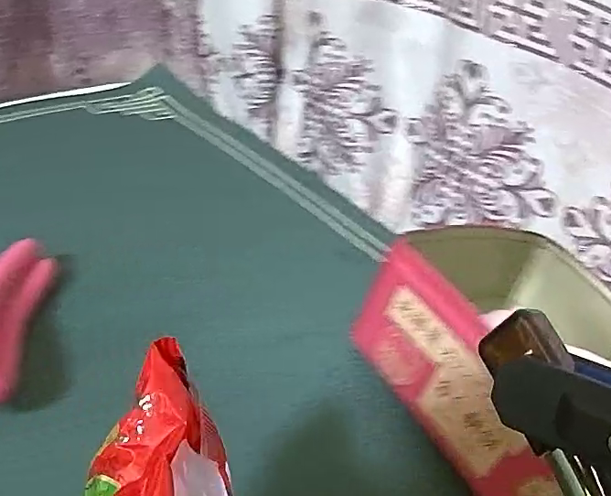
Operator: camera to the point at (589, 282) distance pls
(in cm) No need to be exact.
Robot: 36 cm
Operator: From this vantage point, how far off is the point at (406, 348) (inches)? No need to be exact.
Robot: 10 in
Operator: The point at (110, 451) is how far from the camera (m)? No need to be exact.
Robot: 0.11 m
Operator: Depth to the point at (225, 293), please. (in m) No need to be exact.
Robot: 0.32 m
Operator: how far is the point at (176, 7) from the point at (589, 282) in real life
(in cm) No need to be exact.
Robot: 45 cm
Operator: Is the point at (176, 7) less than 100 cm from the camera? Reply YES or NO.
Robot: YES
